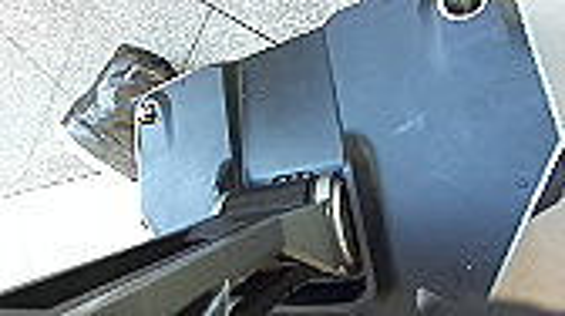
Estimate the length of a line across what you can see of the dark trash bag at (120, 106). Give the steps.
Actual size ≈ 29.6 cm
Endpoints: (96, 156), (148, 50)
Size in pixels = √((148 - 96)² + (156 - 50)²) = 118 px
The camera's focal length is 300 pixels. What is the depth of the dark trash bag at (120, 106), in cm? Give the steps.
Depth = focal length × actual size / size in pixels = 300 × 29.6 / 118 = 75.3 cm
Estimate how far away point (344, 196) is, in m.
0.375
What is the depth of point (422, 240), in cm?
36.7
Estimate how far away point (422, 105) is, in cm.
39.7
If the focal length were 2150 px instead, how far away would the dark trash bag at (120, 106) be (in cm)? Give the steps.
Depth = focal length × actual size / size in pixels = 2150 × 29.6 / 118 = 539.3 cm
